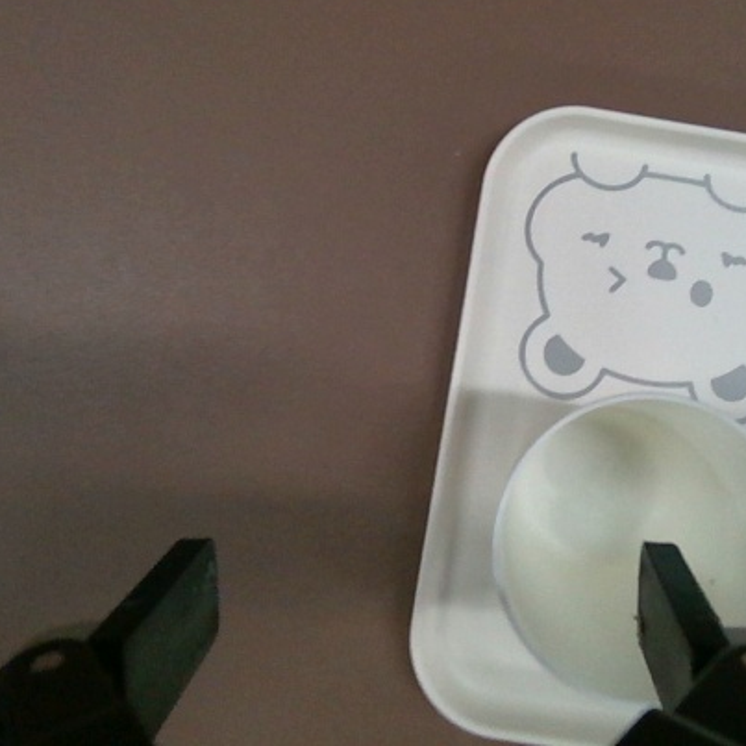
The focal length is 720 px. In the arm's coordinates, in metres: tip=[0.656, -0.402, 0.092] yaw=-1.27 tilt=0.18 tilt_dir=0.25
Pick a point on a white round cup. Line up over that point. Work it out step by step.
White round cup: pixel (637, 469)
Where the gripper would land: (441, 511)
Offset right in the picture ≈ 0.070 m
Offset up in the picture ≈ 0.013 m
Picture right, in the arm's axes = (cos(yaw), sin(yaw)) = (cos(-1.27), sin(-1.27)) = (0.296, -0.955)
Picture up, in the arm's axes = (-sin(yaw), cos(yaw)) = (0.955, 0.296)
Move = offset right · picture right + offset up · picture up = 0.070 · (0.296, -0.955) + 0.013 · (0.955, 0.296) = (0.033, -0.063) m
New position = tip + move = (0.656, -0.402) + (0.033, -0.063) = (0.689, -0.465) m
Distance to move = √(0.033² + (-0.063)²) = 0.071 m
Lined up to begin with (within 0.02 m)? 0.071 ≥ 0.02, so no
